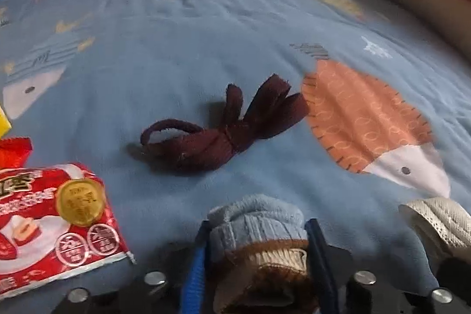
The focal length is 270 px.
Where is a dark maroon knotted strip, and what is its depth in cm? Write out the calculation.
Location: (271, 113)
Opposite edges: (162, 158), (288, 92)
Span in pixels = sqrt((288 - 162)^2 + (158 - 92)^2) = 142 px
Physical span ≈ 9.0 cm
Distance from the camera = focal length * physical span / span in pixels = 270 * 9.0 / 142 = 17.1 cm
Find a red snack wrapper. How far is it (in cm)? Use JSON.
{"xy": [37, 205], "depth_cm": 9.4}
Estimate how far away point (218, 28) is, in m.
0.282
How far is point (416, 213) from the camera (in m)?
0.114
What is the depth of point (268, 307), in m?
0.095
